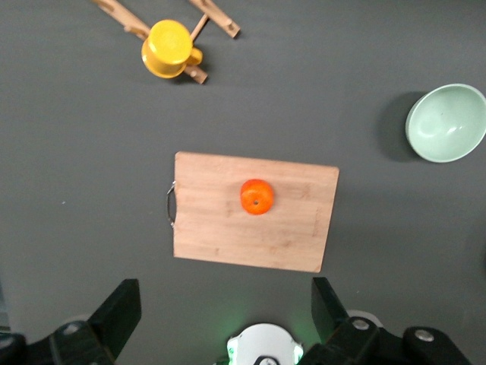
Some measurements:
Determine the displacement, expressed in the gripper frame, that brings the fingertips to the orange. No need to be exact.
right 31mm, up 16mm and forward 390mm
